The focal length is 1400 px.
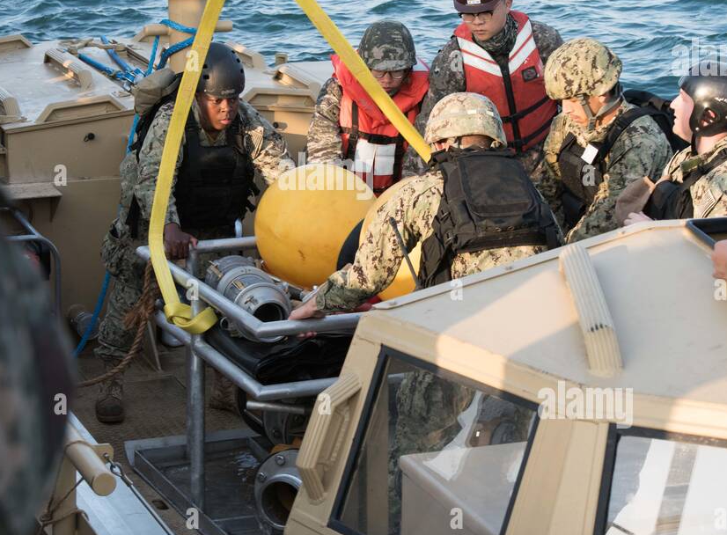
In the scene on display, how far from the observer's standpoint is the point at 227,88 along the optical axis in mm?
6533

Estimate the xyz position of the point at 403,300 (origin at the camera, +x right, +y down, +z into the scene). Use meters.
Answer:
(0.11, 0.09, 3.91)

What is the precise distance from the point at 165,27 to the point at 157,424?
2999 millimetres

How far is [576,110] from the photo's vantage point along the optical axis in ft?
20.4

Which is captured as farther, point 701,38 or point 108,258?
point 701,38

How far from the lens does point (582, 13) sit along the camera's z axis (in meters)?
17.1

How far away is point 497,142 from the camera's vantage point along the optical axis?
4.97 metres

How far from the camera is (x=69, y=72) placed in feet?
27.2

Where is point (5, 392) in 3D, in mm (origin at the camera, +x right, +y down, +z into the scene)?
(-293, 103, 1145)

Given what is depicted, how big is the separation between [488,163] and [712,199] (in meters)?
0.92

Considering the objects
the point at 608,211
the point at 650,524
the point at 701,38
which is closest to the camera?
the point at 650,524

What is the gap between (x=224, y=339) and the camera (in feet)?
17.4

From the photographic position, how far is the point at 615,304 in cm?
371

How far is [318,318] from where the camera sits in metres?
4.98

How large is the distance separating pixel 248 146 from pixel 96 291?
1.57m

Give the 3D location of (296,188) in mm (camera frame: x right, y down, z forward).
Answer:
(-272, -318, 5659)

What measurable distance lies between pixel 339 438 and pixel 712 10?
14.0 metres

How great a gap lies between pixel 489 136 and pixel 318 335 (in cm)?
98

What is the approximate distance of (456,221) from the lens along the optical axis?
15.8ft

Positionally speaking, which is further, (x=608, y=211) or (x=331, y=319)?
(x=608, y=211)

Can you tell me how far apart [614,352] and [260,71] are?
18.1 feet

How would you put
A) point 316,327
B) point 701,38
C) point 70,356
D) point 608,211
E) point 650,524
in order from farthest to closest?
point 701,38 > point 608,211 > point 316,327 > point 650,524 > point 70,356
